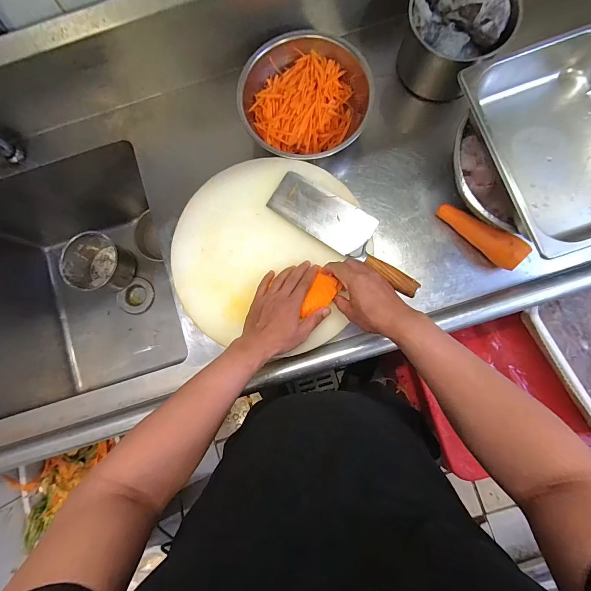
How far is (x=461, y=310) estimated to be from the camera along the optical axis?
597 millimetres

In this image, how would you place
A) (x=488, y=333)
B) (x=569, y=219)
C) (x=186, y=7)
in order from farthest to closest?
(x=488, y=333), (x=186, y=7), (x=569, y=219)

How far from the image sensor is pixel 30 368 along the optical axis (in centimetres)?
83.6

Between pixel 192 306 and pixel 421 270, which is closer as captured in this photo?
pixel 192 306

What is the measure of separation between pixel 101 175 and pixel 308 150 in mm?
605

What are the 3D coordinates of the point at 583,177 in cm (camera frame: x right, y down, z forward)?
(47.2, -19.4, 52.1)

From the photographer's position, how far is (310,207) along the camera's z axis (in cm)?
56.7

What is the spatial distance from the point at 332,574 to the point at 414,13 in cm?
81.4

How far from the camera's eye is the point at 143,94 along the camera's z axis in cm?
68.9

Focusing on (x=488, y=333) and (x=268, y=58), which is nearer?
(x=268, y=58)

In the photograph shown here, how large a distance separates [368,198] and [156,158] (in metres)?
0.46

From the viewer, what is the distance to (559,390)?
826 mm

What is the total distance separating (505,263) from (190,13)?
72.8cm

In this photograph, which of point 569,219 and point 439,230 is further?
point 439,230

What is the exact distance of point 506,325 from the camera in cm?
91.3

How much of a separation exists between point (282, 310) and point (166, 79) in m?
0.56

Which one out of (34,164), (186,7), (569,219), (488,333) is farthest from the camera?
(488,333)

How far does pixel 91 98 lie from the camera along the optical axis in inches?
26.45

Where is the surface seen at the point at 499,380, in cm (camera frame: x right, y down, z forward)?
(23.8, 10.0, 37.0)

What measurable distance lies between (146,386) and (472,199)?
2.286ft

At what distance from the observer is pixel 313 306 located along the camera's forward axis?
1.767ft

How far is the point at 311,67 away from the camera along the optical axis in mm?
615

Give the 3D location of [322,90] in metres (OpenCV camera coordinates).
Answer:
(0.051, -0.394, 0.610)
